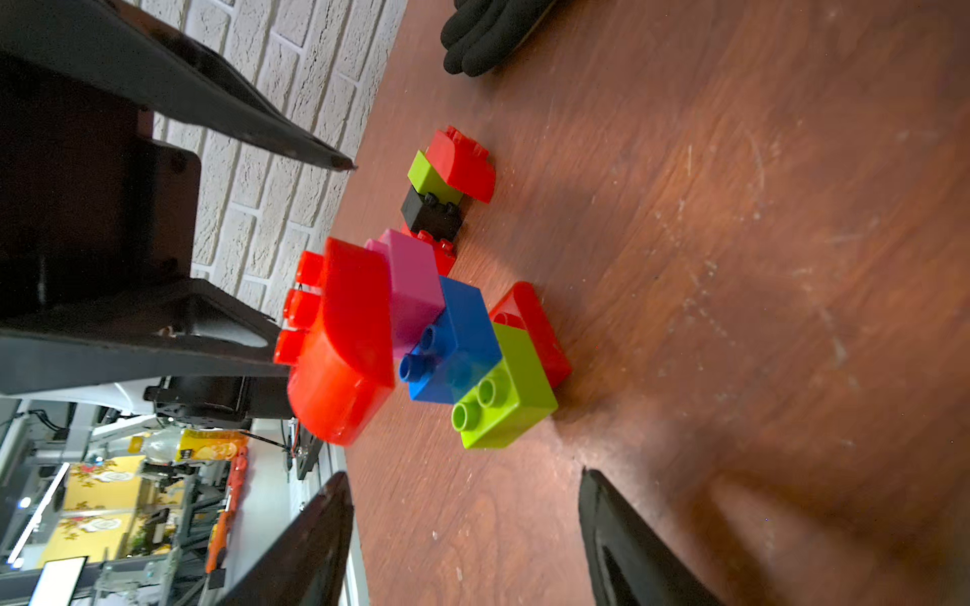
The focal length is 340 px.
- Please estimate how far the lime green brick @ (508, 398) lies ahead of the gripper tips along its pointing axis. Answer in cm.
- 2.2 centimeters
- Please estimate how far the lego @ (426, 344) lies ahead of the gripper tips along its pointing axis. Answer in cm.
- 3.3 centimeters
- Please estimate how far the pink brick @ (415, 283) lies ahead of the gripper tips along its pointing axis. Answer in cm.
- 3.8 centimeters
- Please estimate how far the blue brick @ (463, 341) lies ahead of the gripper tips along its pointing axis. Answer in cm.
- 2.8 centimeters
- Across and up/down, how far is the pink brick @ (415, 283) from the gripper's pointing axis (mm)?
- left: 18 millimeters, up: 42 millimeters
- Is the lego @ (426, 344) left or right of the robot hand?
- left
